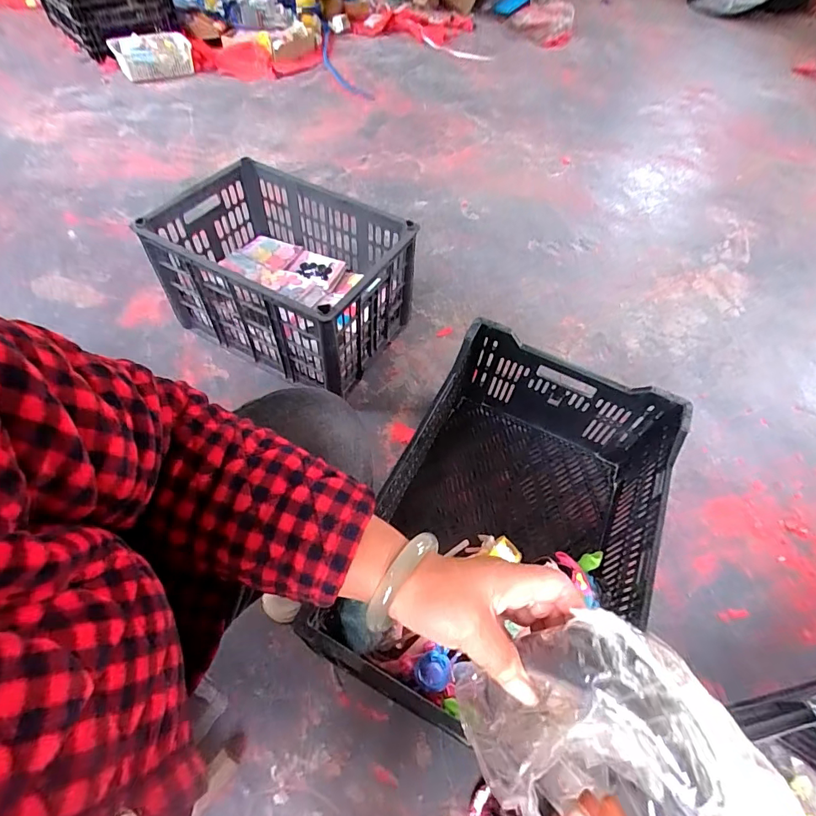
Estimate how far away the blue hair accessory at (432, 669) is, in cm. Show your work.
Opposite edges: (435, 644), (434, 694)
Physical size ~ 6.4 cm
Apparent size = sqrt((435 - 434)**2 + (694 - 644)**2) = 50 px
Focal length ~ 440 px
Distance from the camera = focal length * physical size / apparent size = 440 * 6.4 / 50 = 56.3 cm
